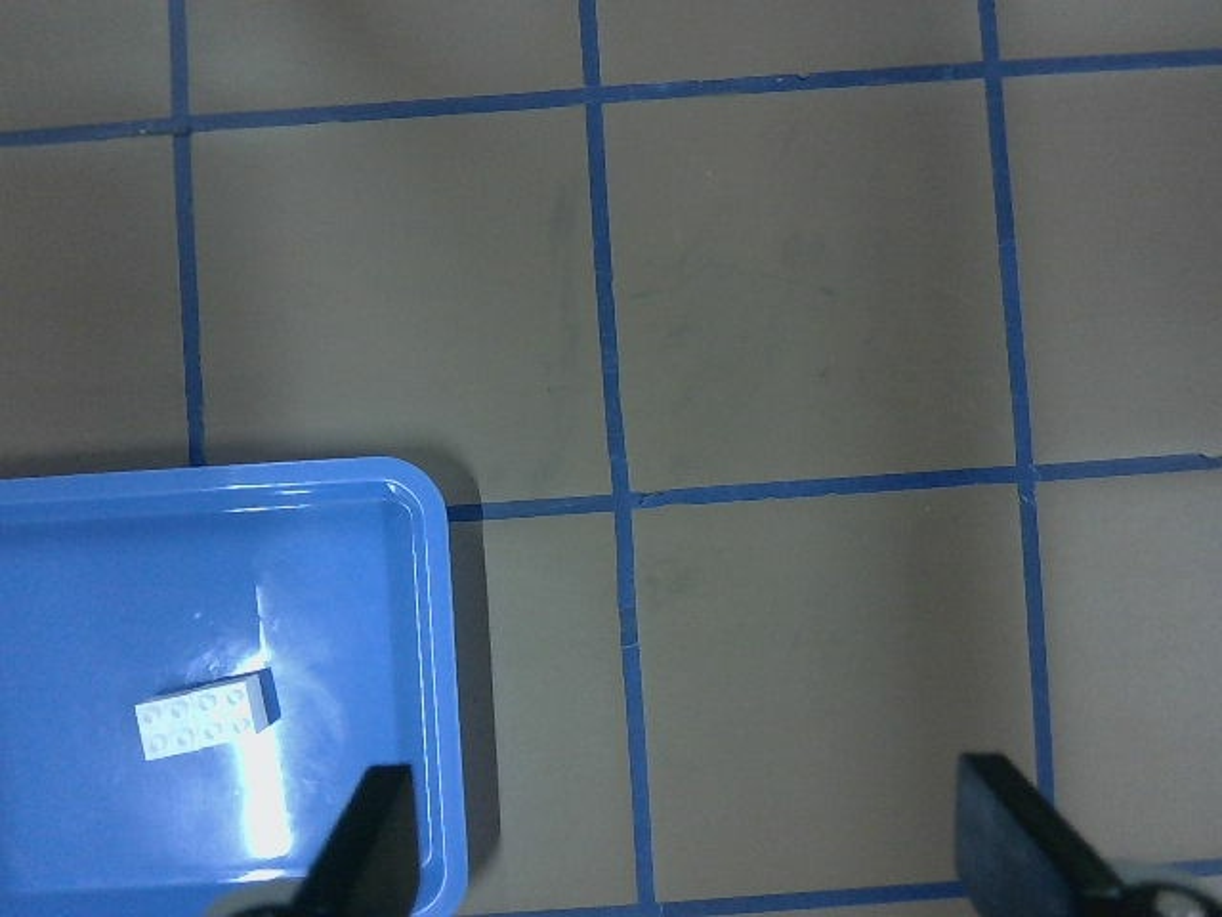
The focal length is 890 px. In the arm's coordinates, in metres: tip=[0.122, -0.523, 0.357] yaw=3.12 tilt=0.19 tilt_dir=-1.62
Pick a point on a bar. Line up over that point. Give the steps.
Bar: at (205, 715)
Going straight down, the gripper lands at: (636, 608)
Gap right in the image: about -0.243 m
Gap up in the image: about -0.053 m
Image right, in the arm's axes = (cos(yaw), sin(yaw)) = (cos(3.12), sin(3.12)) = (-1.000, 0.022)
Image up, in the arm's axes = (-sin(yaw), cos(yaw)) = (-0.022, -1.000)
Move = gap right * image right + gap up * image up = -0.243 * (-1.000, 0.022) + (-0.053) * (-0.022, -1.000) = (0.244, 0.048) m
New position = tip + move = (0.122, -0.523) + (0.244, 0.048) = (0.366, -0.475) m
Distance to move = sqrt(0.244^2 + 0.048^2) = 0.249 m
Lined up before the move (within 0.02 m)? 0.249 >= 0.02, so no
